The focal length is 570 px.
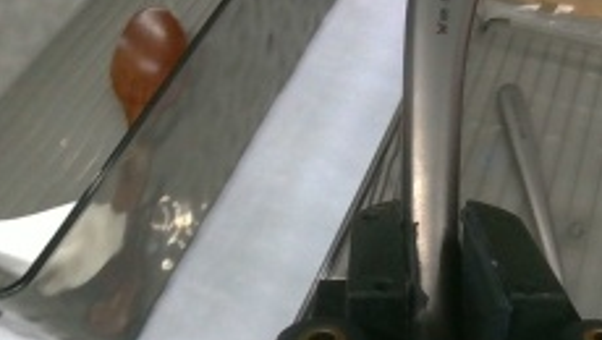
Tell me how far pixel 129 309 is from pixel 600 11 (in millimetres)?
279

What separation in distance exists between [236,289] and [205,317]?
1.8cm

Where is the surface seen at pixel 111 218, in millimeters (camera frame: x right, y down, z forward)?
(-65, 17, 206)

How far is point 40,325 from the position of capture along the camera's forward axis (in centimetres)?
20.0

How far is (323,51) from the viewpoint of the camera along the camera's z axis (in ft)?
1.083

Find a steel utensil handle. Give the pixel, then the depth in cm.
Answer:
[438,79], 11.0 cm

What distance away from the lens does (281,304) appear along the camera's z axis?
24.3 centimetres

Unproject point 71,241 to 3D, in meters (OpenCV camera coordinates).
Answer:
(-0.072, 0.023, 0.190)

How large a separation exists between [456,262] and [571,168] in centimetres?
19.5

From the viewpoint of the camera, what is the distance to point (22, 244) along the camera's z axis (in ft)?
0.860

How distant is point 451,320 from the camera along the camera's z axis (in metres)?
0.090

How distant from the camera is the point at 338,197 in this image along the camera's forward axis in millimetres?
271

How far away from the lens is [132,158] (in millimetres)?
209

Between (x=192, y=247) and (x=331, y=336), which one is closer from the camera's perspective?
(x=331, y=336)

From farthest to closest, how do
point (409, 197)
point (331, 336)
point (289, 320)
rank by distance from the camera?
1. point (289, 320)
2. point (409, 197)
3. point (331, 336)

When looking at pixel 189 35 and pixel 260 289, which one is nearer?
pixel 260 289

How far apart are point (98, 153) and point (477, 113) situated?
195 mm

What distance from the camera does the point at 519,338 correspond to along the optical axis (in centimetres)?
6.9
